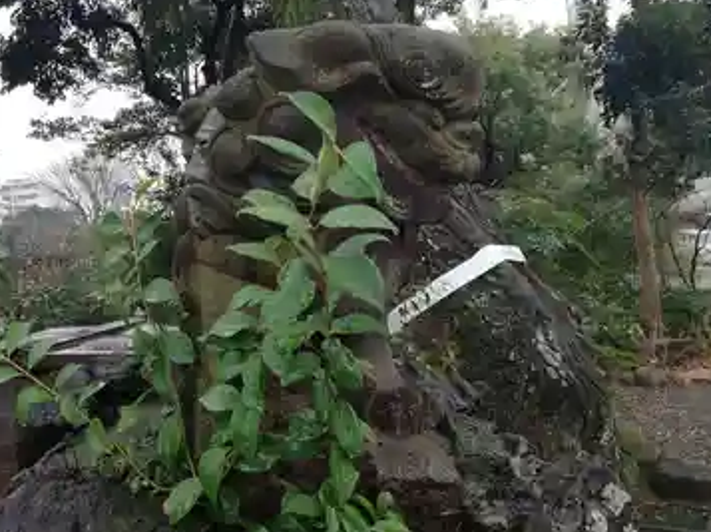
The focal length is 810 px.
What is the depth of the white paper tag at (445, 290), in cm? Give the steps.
Opposite edges: (387, 320), (518, 246)
Real size ≈ 27.2 cm
Size in pixels = √((518 - 387)² + (320 - 246)²) = 150 px
Depth = focal length · real size / size in pixels = 810 · 27.2 / 150 = 146.9 cm
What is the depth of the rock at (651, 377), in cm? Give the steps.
Opposite edges: (633, 376), (668, 376)
Real size ≈ 27.4 cm
Size in pixels = 668 - 633 = 35 px
Depth = focal length · real size / size in pixels = 810 · 27.4 / 35 = 634.1 cm
